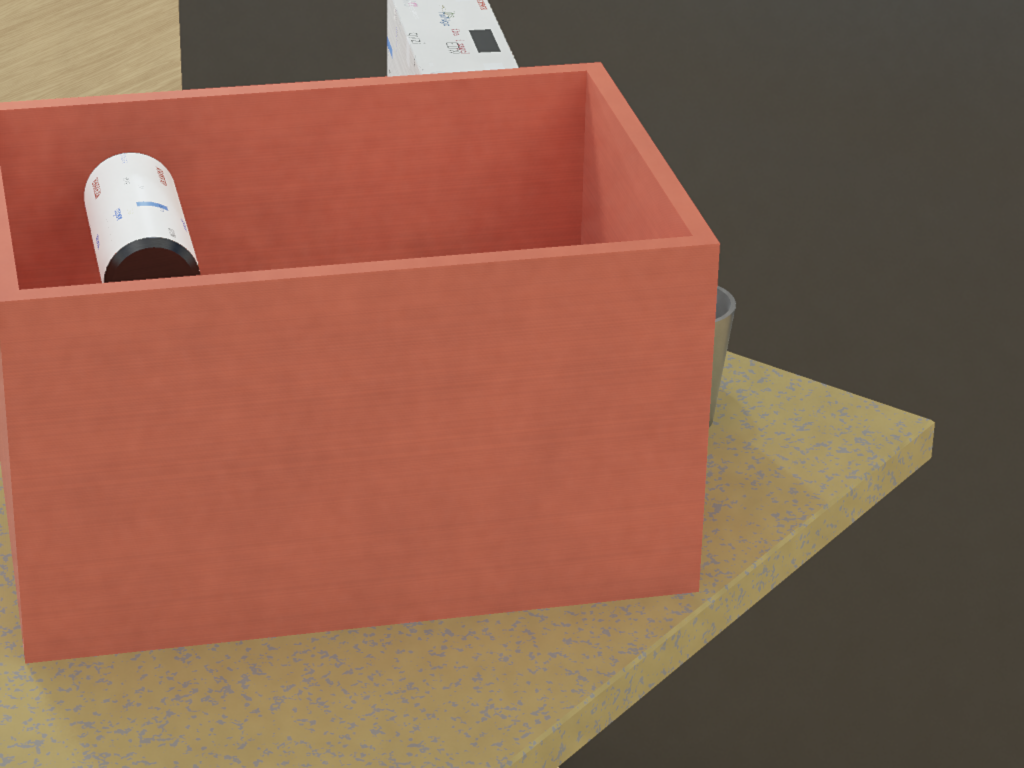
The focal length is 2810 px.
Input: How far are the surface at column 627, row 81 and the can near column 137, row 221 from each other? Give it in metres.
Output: 0.79 m.
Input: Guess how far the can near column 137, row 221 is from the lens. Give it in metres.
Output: 1.54 m.
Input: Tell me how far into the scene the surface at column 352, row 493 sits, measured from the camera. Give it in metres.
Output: 1.52 m.
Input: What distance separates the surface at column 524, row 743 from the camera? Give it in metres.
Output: 1.47 m.
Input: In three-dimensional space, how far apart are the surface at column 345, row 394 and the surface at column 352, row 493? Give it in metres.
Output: 0.06 m.
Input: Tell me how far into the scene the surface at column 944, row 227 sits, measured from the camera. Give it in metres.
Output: 2.13 m.
